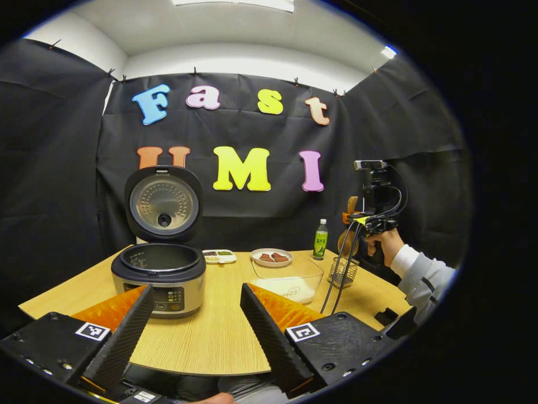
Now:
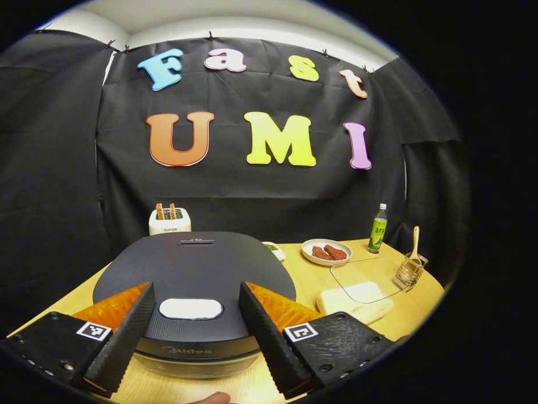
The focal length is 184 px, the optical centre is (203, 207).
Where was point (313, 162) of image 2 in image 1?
[268, 187]
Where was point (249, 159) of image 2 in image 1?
[215, 186]
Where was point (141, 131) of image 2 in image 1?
[132, 160]
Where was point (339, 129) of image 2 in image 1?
[295, 157]
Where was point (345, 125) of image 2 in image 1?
[300, 154]
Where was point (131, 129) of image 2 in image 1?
[124, 157]
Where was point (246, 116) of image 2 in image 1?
[215, 150]
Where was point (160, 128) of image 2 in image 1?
[147, 159]
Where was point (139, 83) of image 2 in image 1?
[132, 116]
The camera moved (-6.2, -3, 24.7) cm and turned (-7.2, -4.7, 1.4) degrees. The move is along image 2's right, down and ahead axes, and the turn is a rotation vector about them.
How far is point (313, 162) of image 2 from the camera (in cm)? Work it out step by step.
In image 1: (268, 187)
Lens distortion: too large to triangulate
Estimated depth ~ 79.1 cm
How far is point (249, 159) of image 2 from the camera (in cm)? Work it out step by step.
In image 1: (215, 186)
Lens distortion: too large to triangulate
Estimated depth ~ 82.4 cm
